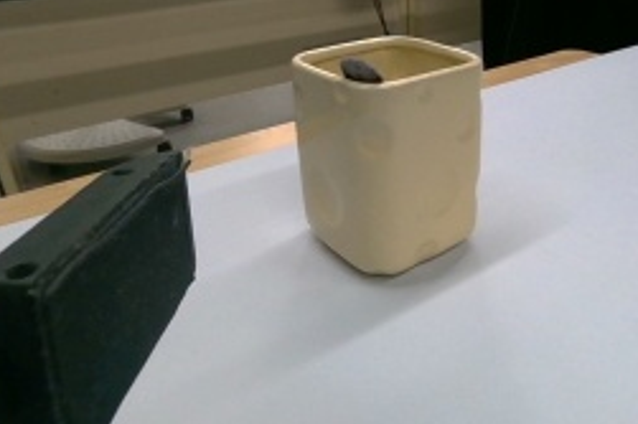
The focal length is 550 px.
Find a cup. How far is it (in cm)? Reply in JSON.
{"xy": [390, 133], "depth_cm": 25.2}
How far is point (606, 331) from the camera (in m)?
0.252
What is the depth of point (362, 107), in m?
0.247
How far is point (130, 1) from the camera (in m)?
1.313
